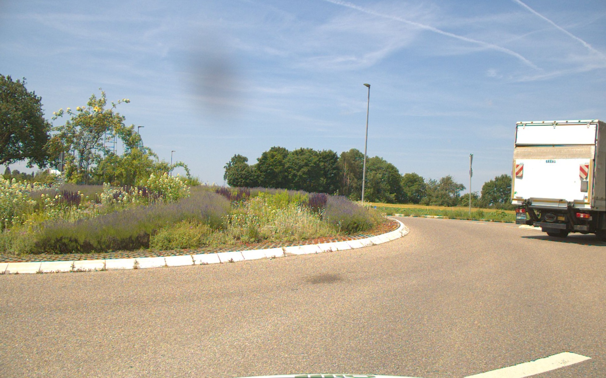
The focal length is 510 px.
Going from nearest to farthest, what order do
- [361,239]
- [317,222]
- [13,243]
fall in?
1. [13,243]
2. [361,239]
3. [317,222]

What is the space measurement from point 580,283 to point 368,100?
1034 inches

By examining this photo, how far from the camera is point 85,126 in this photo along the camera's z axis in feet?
62.8

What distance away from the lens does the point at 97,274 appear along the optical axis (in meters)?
8.43

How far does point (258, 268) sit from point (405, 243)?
5.13 m

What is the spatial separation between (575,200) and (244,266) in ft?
35.7

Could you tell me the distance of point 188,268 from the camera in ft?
30.0

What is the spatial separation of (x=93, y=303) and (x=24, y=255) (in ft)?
12.1

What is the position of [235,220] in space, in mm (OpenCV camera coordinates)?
(-1700, 782, 12026)

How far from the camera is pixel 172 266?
9208 mm

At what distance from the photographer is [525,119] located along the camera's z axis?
16.6 metres

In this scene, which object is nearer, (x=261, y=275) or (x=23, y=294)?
(x=23, y=294)

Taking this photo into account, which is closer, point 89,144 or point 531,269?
point 531,269

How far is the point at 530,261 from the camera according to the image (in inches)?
433

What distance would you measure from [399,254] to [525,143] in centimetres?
769

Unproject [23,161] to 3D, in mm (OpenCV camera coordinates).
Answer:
(-34741, -2898, 62227)

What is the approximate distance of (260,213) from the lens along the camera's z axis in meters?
13.9

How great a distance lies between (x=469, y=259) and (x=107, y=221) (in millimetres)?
7596

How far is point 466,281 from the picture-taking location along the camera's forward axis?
333 inches

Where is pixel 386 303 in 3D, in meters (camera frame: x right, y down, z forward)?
(1.04, 1.49, 6.75)

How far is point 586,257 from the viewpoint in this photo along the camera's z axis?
11.9 meters

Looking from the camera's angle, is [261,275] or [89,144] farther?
[89,144]

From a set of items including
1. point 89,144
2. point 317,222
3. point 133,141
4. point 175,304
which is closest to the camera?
point 175,304
